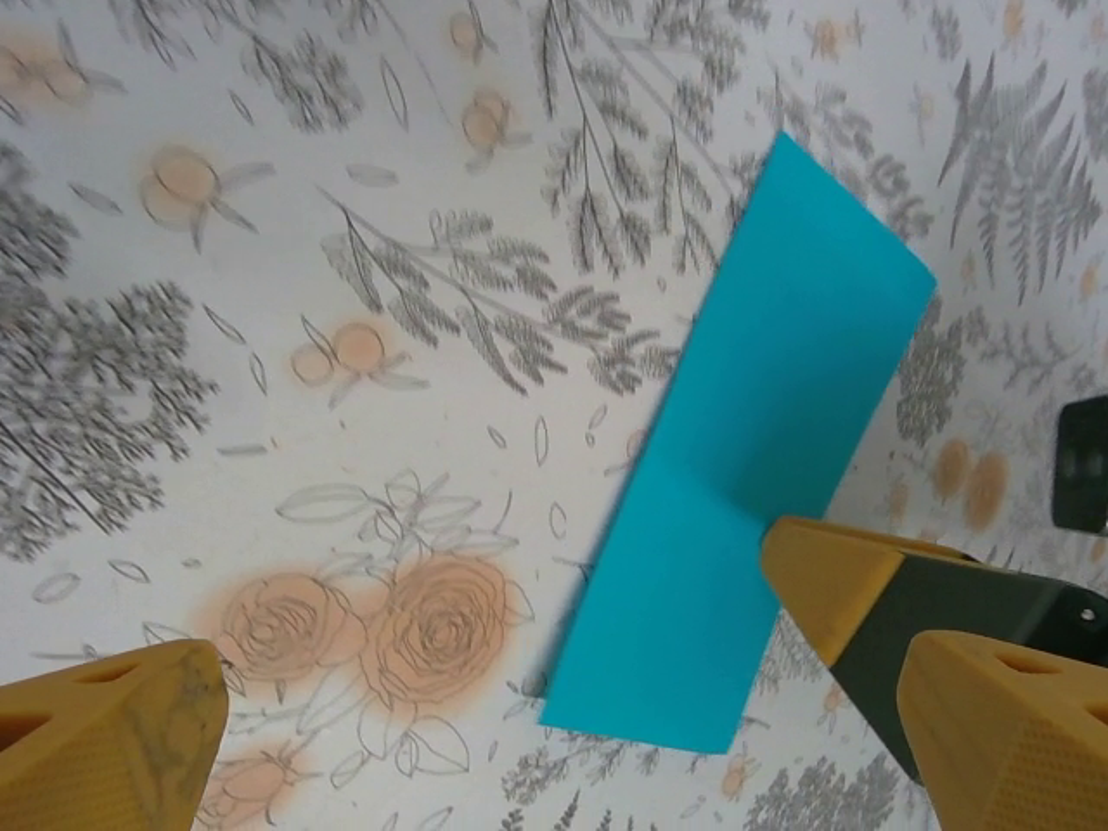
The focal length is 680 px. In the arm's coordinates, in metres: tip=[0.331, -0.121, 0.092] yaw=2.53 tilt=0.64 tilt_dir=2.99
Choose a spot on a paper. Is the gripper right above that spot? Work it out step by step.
Paper: pixel (747, 468)
Where the gripper would land: (364, 513)
Error right in the image ~ 0.129 m
Error up in the image ~ -0.008 m, after correcting for the viewing angle (in raw pixels, the point is above the landing spot)
Image right, in the arm's axes = (cos(yaw), sin(yaw)) = (cos(2.53), sin(2.53)) = (-0.819, 0.574)
Image up, in the arm's axes = (-sin(yaw), cos(yaw)) = (-0.574, -0.819)
Move = error right * image right + error up * image up = 0.129 * (-0.819, 0.574) + (-0.008) * (-0.574, -0.819) = (-0.101, 0.081) m
New position = tip + move = (0.331, -0.121) + (-0.101, 0.081) = (0.230, -0.040) m
Length of the move = sqrt((-0.101)**2 + 0.081**2) = 0.129 m
Lined up (within 0.02 m)? 0.129 >= 0.02, so no
